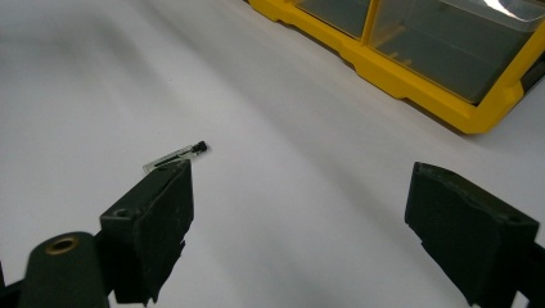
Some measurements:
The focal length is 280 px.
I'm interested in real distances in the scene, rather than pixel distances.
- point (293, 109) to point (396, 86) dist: 10 cm
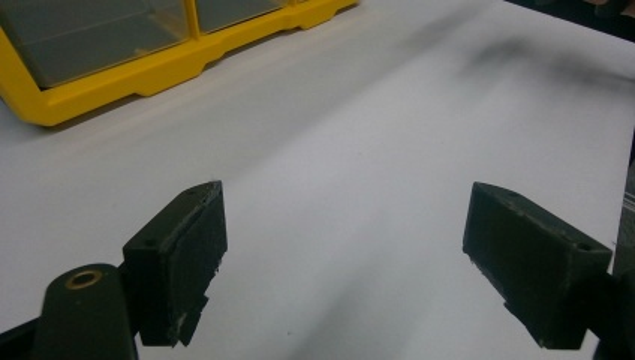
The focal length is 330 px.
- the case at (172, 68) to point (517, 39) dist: 41 cm
